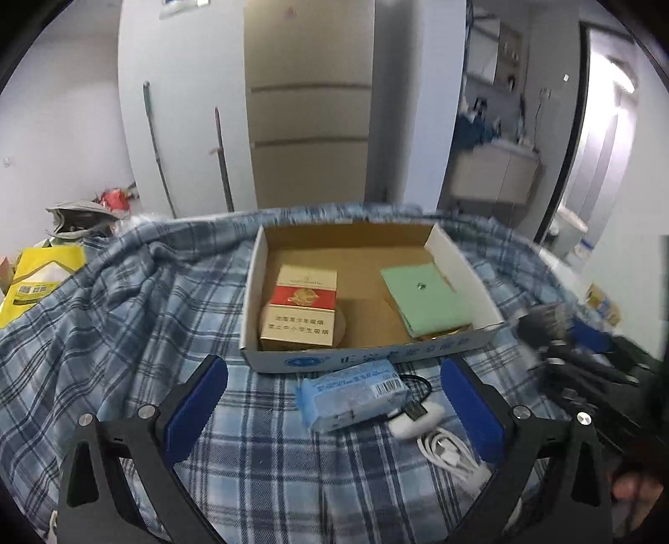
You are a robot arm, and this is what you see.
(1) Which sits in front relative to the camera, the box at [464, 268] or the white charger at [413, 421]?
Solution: the white charger
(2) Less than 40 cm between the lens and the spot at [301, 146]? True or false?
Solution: false
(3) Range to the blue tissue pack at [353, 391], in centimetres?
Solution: 17.3 cm
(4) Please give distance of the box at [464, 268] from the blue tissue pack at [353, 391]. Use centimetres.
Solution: 20.2 cm
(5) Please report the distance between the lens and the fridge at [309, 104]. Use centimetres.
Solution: 87.2 cm
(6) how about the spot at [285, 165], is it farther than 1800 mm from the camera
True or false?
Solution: false
